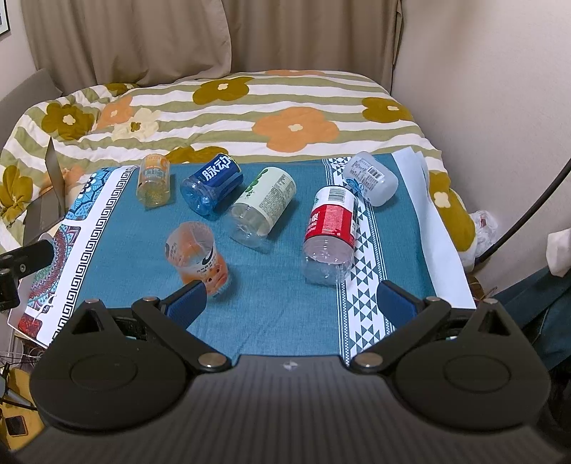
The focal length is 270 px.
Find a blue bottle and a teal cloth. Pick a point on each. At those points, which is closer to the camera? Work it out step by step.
Blue bottle: at (203, 190), depth ≈ 36.7 cm
Teal cloth: at (270, 311), depth ≈ 31.1 cm
Depths: 31.1 < 36.7
Closer: teal cloth
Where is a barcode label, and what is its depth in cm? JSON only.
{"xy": [335, 193], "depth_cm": 35.1}
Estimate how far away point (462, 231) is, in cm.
54.1
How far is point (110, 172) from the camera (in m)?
0.485
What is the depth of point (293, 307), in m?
0.314
